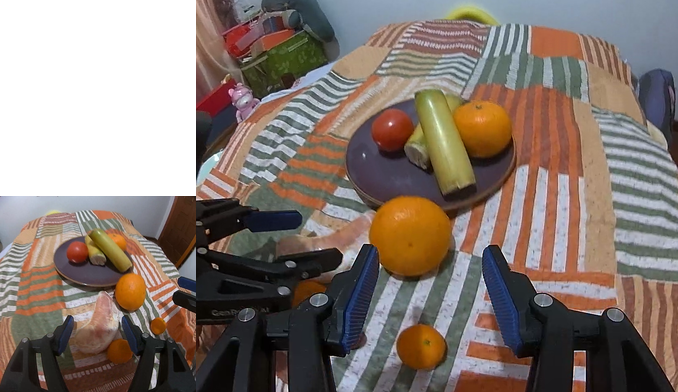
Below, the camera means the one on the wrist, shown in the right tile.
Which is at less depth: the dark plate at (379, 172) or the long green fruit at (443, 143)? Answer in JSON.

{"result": "long green fruit"}

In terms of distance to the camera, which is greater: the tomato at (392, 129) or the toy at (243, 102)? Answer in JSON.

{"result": "toy"}

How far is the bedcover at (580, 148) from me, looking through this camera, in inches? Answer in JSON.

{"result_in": 11}

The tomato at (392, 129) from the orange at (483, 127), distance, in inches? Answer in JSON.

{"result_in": 4}

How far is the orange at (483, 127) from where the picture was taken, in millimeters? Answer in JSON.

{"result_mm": 241}

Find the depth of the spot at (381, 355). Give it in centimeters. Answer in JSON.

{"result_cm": 16}

